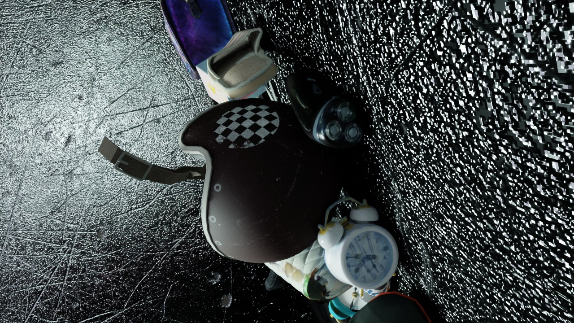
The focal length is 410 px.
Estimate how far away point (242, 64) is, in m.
0.628
